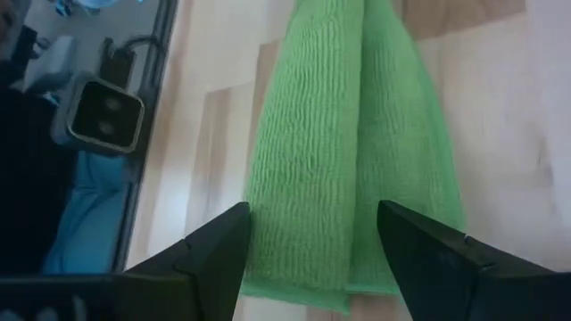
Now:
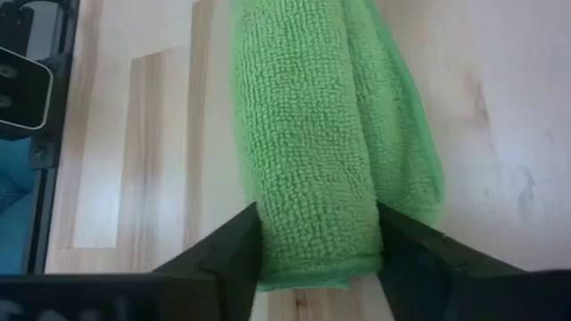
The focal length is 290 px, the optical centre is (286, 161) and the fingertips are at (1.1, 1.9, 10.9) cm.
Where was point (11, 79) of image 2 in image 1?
[114, 112]
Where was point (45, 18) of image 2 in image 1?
[142, 57]
